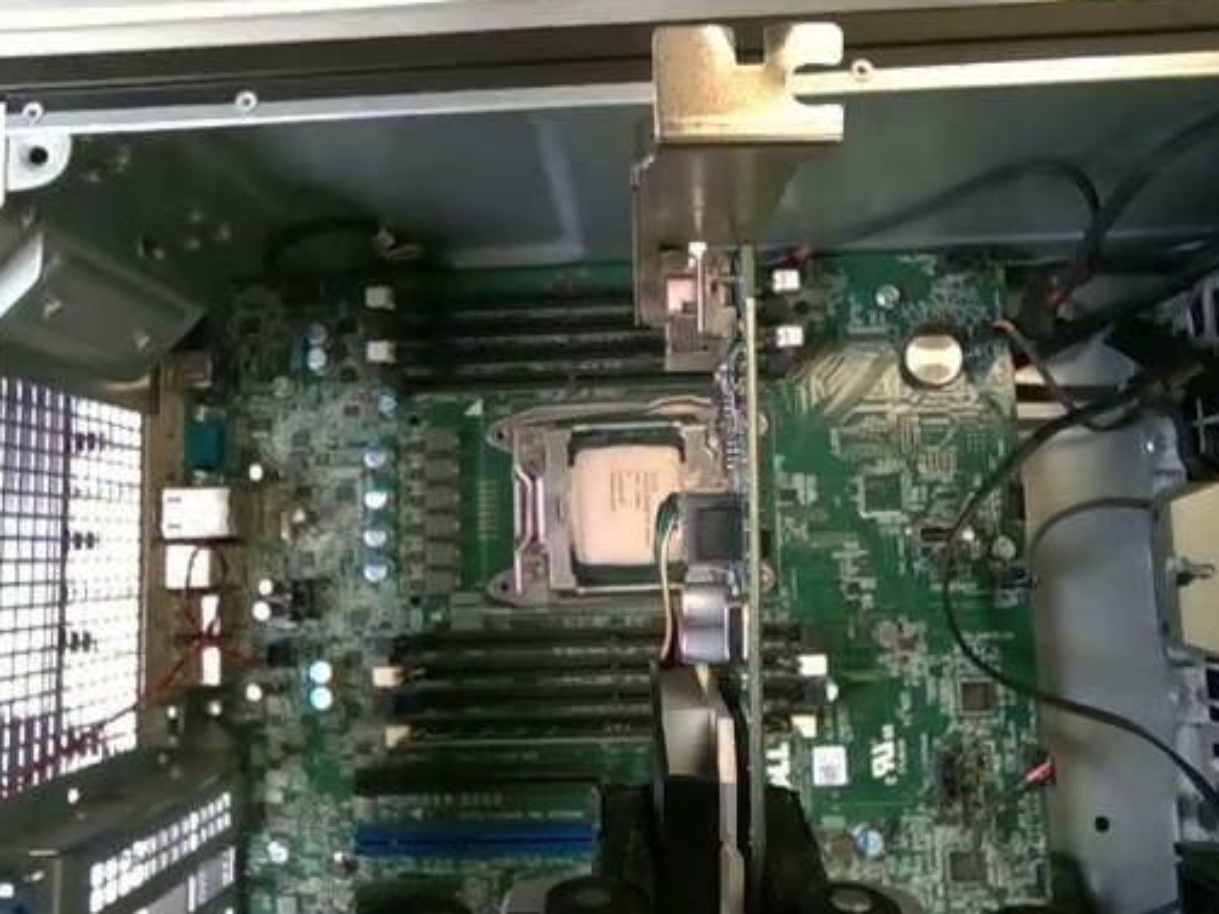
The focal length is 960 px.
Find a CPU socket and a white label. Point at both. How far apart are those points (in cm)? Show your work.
CPU socket: pixel (597, 469), depth ~ 34.5 cm
White label: pixel (830, 760), depth ~ 33.6 cm
Offset across the image ~ 13.2 cm
Depth offset = 34.5 - 33.6 = 0.9 cm
Distance = sqrt(offset across the image**2 + depth offset**2) = sqrt(13.2**2 + 0.9**2) = 13.2 cm
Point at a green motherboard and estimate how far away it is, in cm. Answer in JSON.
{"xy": [447, 779], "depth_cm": 33.8}
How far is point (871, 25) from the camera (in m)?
0.21
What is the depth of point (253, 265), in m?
0.34
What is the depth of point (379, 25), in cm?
39.9
